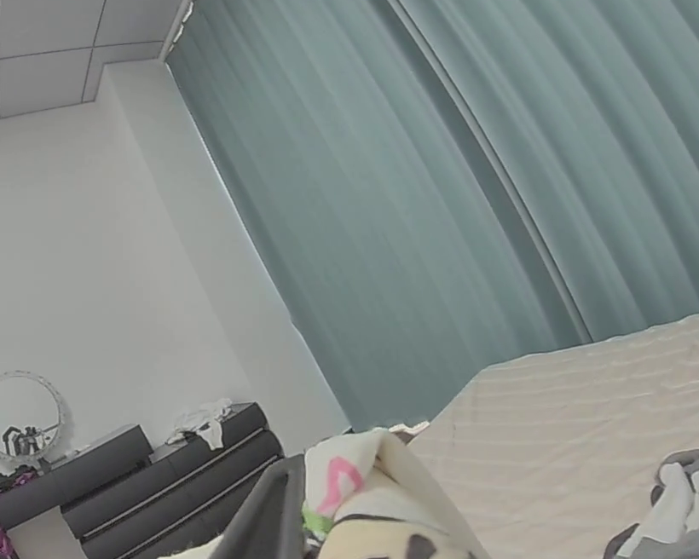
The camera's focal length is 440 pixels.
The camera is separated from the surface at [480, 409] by 130 centimeters.
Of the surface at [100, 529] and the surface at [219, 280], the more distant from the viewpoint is the surface at [219, 280].
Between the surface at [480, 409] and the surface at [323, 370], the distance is 151 centimeters.
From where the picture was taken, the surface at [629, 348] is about 110 centimeters away.
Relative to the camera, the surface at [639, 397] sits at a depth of 88 centimeters.
